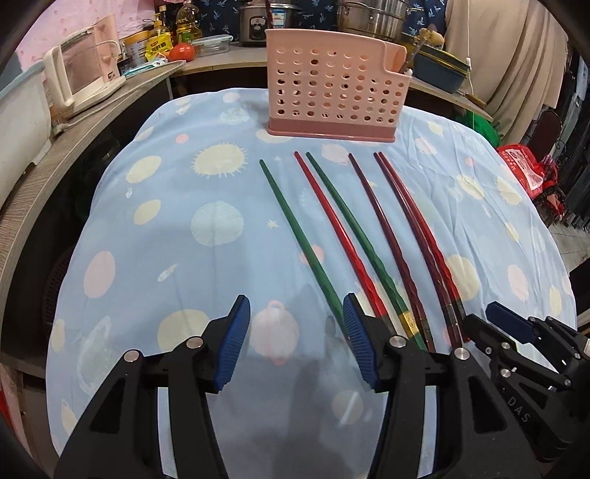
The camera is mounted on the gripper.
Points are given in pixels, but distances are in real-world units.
So how far is the spot at <316, 402> from the spot at <186, 239>? A rough figure will do.
Answer: approx. 16 centimeters
How far into the scene is the spot at <316, 402>, counting from the camera? A rough figure will do.
Answer: approx. 12 centimeters
Measured from the camera, is the spot at <289, 217> farther than the spot at <142, 161>?
Answer: no
Looking from the camera, how much further away is the spot at <287, 408> than the spot at <207, 380>? A rough figure will do.
Answer: approx. 5 centimeters
Need to know if the spot at <151, 289> is further from the camera than the spot at <186, 239>.
Answer: no
distance from the spot at <289, 217> to the spot at <287, 408>? A rough figure will do.
Answer: approx. 15 centimeters
